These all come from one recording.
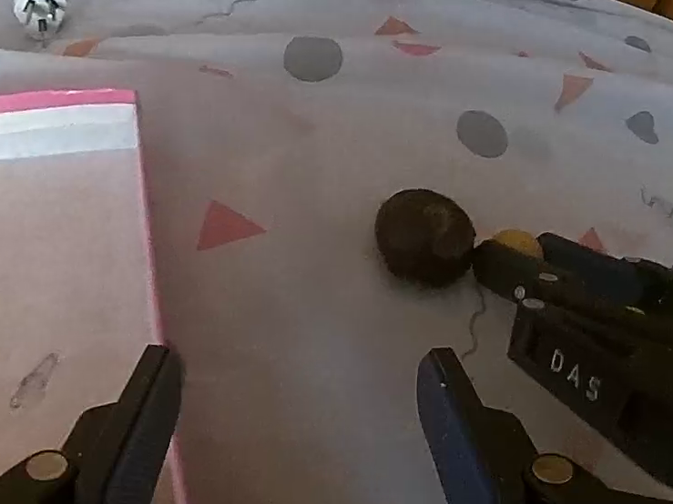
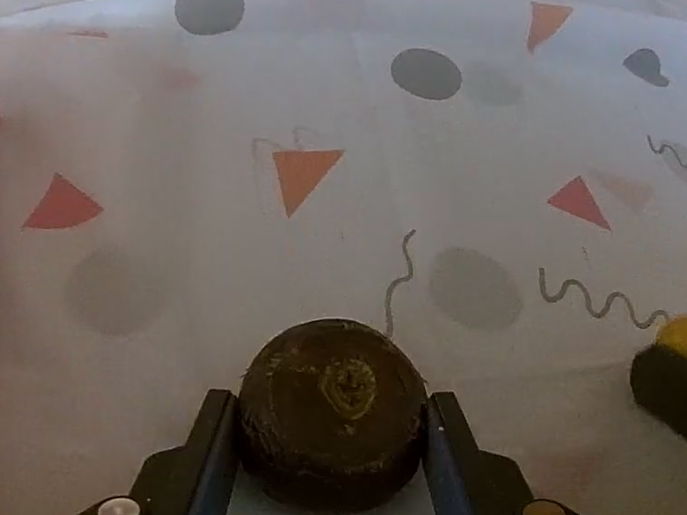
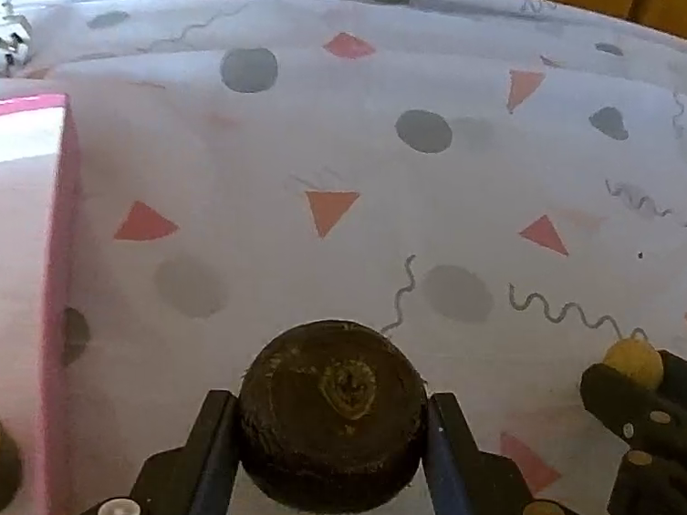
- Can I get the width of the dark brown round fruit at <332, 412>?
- 3.7 cm
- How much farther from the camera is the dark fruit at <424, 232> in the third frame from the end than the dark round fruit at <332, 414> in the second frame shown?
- 10.1 cm
